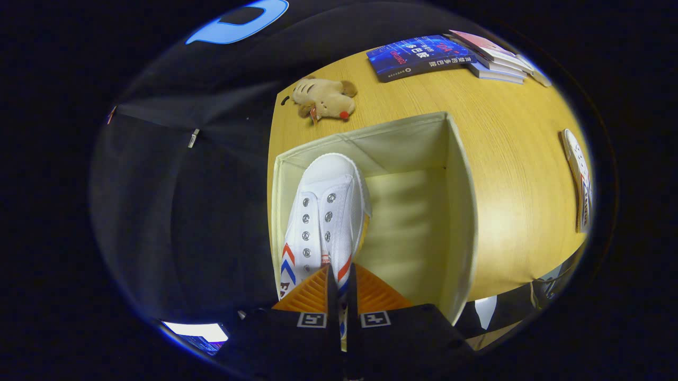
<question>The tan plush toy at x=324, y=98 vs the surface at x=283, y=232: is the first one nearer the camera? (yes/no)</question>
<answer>No.</answer>
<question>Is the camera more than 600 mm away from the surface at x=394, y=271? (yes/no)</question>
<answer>No.</answer>
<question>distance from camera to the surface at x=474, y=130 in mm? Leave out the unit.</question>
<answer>225</answer>
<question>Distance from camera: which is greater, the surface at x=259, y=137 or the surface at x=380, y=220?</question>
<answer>surface at x=259, y=137</answer>
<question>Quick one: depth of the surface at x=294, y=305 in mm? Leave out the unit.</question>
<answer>78</answer>
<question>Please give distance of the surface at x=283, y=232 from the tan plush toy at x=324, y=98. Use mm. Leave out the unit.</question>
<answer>334</answer>
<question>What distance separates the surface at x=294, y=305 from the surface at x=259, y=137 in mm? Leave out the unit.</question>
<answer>912</answer>
